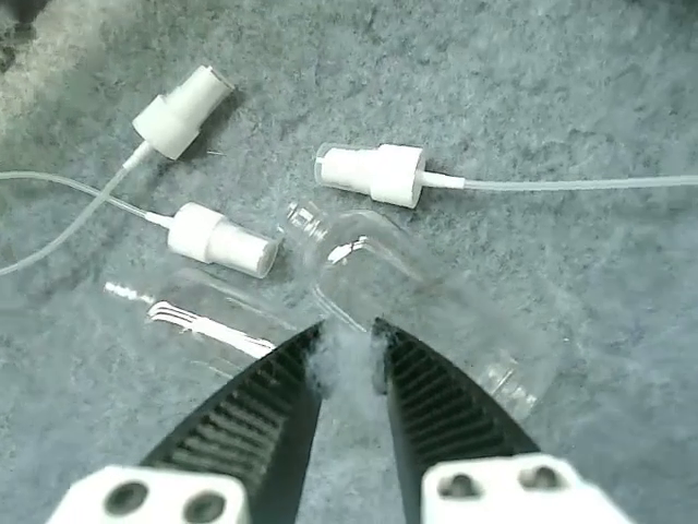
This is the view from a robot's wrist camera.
### Could you estimate how far pixel (529, 386) is from the camera? Report lengths in inches. Round it.
~8 in

### Does pixel (493, 252) lie farther from the camera than pixel (101, 414)? Reply YES or NO.
NO

### How far off is pixel (236, 28) from whoever took this picture? Report lengths in inches. Round it.
~8 in

### Does pixel (158, 298) fall at a range of less than 18 in from the camera? Reply YES or NO.
YES

### Can you tell how far pixel (83, 299) is from the camera? Report lengths in inches. Round it.
~9 in

### Please tell me the depth of pixel (50, 392) as seen from the camera. Report lengths in inches. Round it.
~9 in

